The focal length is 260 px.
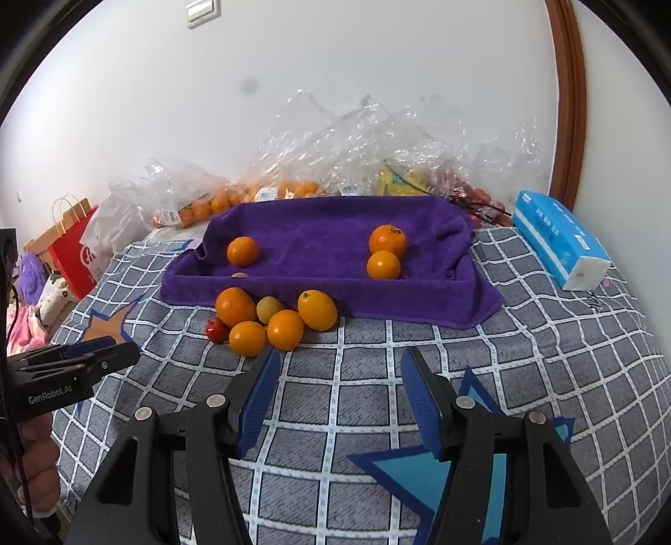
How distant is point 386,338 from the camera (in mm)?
218

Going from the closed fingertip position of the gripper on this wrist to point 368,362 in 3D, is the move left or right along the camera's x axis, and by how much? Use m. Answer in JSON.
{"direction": "right", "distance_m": 0.021}

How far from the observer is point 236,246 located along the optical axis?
303 millimetres

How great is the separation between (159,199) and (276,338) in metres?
0.351

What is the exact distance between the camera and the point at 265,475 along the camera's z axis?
0.418 feet

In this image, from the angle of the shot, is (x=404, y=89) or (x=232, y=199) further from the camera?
(x=232, y=199)

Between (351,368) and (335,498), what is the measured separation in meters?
0.103

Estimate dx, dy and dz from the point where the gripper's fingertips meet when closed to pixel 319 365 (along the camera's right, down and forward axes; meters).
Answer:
(-0.018, 0.028, 0.073)

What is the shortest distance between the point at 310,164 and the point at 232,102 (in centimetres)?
24.4

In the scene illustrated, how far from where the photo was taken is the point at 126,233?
483 mm

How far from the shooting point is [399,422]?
158 mm

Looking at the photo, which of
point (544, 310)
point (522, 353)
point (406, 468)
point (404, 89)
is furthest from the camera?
point (404, 89)

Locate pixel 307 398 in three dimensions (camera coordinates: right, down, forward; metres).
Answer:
(-0.024, 0.084, 0.178)

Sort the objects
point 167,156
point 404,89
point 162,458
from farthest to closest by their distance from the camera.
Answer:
1. point 167,156
2. point 404,89
3. point 162,458

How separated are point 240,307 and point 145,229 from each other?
0.557 meters

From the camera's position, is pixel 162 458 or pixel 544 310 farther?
pixel 544 310

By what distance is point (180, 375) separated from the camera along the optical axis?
195 mm

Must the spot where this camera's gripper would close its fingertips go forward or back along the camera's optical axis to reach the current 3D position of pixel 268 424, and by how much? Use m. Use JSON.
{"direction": "forward", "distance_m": 0.033}

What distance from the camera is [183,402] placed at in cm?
17.2

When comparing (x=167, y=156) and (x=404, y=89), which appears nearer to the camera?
(x=404, y=89)

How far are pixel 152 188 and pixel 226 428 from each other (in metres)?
0.457

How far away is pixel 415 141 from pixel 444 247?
0.186 metres

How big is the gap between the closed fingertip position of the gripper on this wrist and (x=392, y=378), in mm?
77

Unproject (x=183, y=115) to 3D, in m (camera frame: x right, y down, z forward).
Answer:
(-0.368, -0.400, 0.426)

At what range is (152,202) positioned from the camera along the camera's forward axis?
34.3 centimetres

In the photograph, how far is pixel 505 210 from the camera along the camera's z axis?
371mm

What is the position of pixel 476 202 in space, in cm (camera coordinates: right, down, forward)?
(21.7, -13.2, 35.7)
